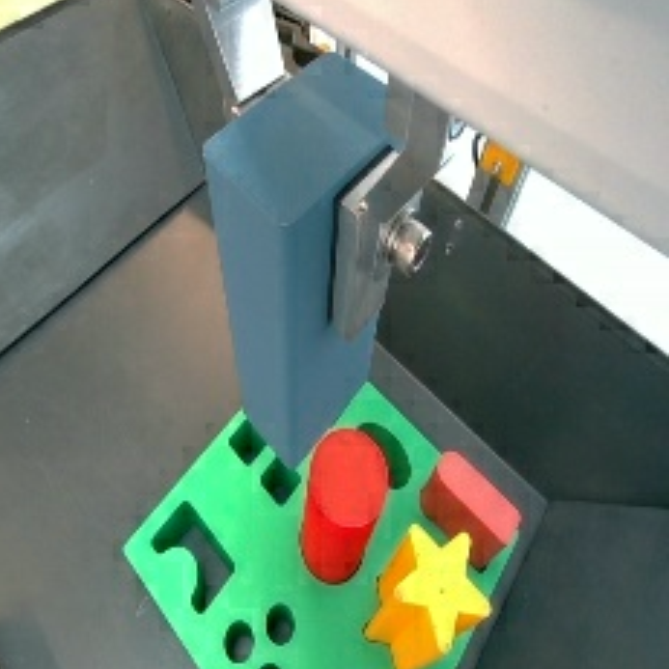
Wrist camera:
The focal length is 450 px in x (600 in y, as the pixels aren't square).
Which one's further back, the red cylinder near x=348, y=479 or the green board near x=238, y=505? The green board
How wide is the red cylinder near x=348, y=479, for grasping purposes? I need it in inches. 1.7 inches
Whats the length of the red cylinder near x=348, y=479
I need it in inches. 4.1 inches
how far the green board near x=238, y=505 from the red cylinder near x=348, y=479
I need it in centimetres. 12.7 centimetres
